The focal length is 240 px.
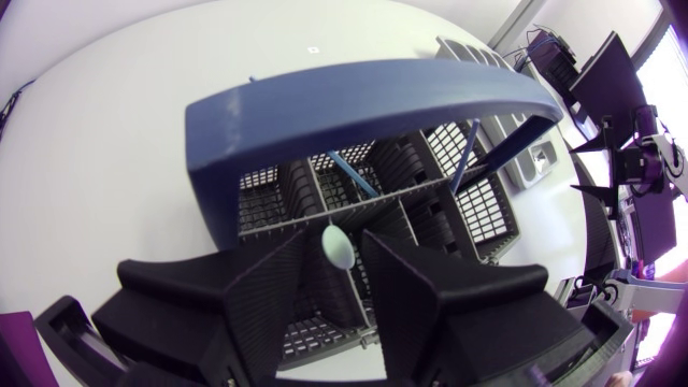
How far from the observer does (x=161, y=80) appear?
0.912 feet

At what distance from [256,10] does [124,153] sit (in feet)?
1.249

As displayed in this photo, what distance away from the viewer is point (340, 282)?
0.446 ft

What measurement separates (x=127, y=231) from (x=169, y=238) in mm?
57

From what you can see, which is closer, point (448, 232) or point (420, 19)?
point (448, 232)

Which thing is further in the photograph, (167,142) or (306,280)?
(167,142)

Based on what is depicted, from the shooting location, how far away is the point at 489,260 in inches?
5.83

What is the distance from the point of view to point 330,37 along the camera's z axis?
409 mm

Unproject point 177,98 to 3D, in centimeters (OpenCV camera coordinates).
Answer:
(-21.3, -10.6, 27.3)

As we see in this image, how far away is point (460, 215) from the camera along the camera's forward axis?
0.167 metres

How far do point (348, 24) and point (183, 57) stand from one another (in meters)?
0.339

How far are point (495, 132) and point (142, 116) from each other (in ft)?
1.865

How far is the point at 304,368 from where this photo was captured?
0.591 ft

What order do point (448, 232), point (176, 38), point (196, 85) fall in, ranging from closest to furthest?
point (448, 232), point (196, 85), point (176, 38)

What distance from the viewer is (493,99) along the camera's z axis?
0.172 ft

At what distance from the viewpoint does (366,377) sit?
0.186 metres

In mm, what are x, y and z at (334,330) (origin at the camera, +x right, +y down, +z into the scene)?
(1, 99, 133)

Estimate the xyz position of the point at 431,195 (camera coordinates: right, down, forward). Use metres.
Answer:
(0.079, 0.016, 0.185)

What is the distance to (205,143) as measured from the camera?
3.8 cm

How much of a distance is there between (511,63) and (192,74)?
160.9 cm

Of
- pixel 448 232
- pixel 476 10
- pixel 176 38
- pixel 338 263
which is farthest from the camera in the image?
pixel 476 10

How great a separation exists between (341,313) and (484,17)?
1280mm

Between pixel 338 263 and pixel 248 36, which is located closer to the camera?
pixel 338 263
